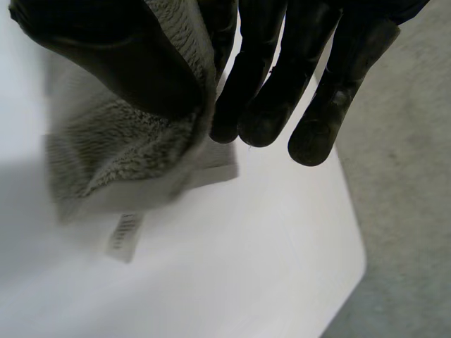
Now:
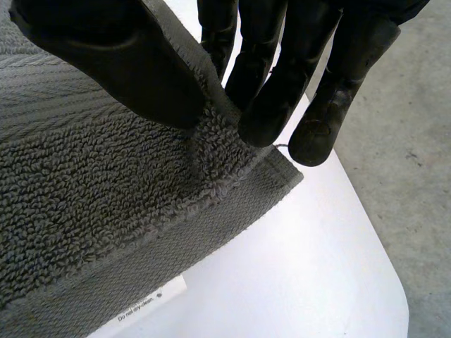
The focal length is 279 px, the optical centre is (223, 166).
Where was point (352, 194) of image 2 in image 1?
[340, 178]
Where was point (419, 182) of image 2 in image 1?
[393, 177]
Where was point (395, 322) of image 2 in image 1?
[348, 274]
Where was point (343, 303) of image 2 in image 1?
[305, 248]
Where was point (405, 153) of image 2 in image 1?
[387, 153]
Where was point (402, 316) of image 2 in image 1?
[356, 273]
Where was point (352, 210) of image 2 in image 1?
[335, 190]
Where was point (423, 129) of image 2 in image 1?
[404, 136]
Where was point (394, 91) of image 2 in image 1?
[388, 102]
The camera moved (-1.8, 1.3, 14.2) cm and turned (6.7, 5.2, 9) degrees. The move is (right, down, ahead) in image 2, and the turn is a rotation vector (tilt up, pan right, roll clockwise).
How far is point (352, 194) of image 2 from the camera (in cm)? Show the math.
Match in image 1: (340, 178)
Lens distortion: small
With the camera's turn undone = (340, 178) rotated by (-6.7, -5.2, -9) degrees = (315, 194)
Disparity in x = 315 - 352 = -37 px
Pixels from centre = 315 - 223 = 92 px
Depth = (focal length · move right - pixels from centre · move ahead) / disparity = (279 · (-1.8) - 92 · 14.2) / (-37) = (-502.2 - 1306.4) / (-37) = -1808.6 / (-37) = 48.9 cm
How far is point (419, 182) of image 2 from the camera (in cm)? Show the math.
Match in image 1: (393, 177)
Lens distortion: small
With the camera's turn undone = (393, 177) rotated by (-6.7, -5.2, -9) degrees = (363, 185)
Disparity in x = 363 - 419 = -56 px
Pixels from centre = 363 - 223 = 140 px
Depth = (focal length · move right - pixels from centre · move ahead) / disparity = (279 · (-1.8) - 140 · 14.2) / (-56) = (-502.2 - 1988) / (-56) = -2490.2 / (-56) = 44.5 cm
